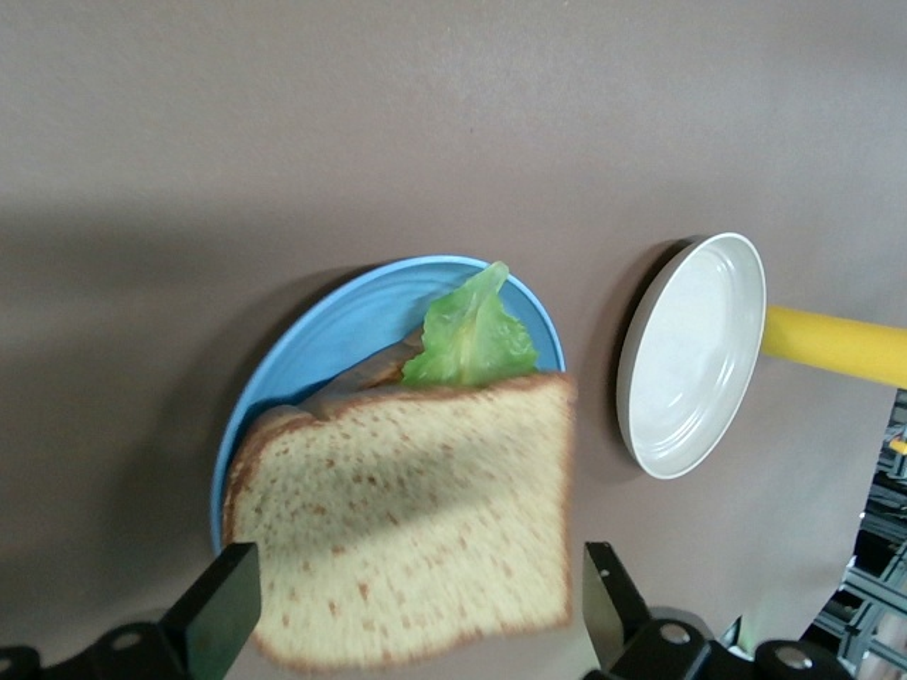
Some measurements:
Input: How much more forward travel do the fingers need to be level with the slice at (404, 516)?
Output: 0.048 m
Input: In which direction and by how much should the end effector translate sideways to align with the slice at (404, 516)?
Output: left by 0.011 m
